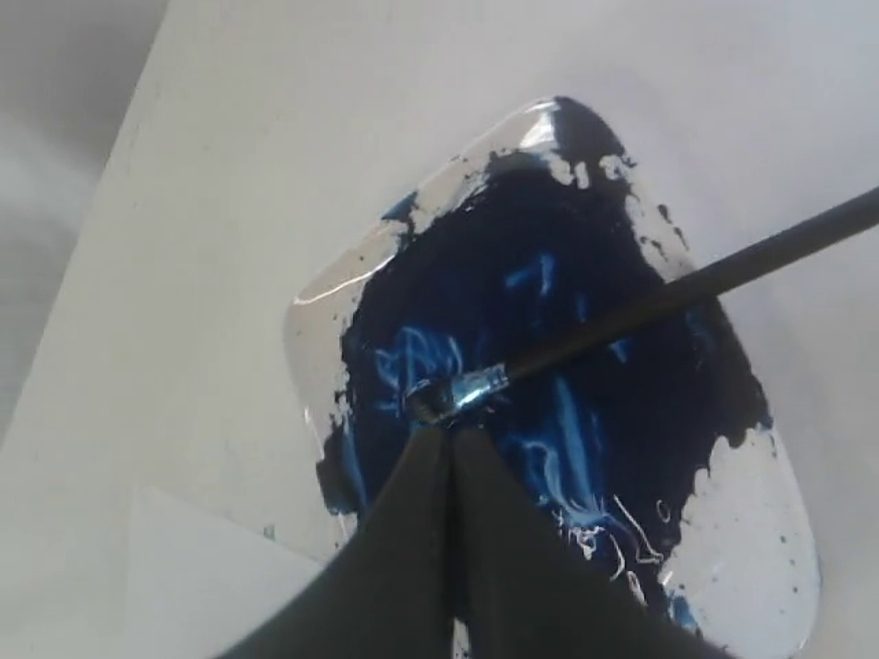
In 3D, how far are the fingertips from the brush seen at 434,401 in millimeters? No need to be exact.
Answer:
230 millimetres
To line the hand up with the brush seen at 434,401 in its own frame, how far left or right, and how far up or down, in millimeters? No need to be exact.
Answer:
1 millimetre to the left, 98 millimetres down
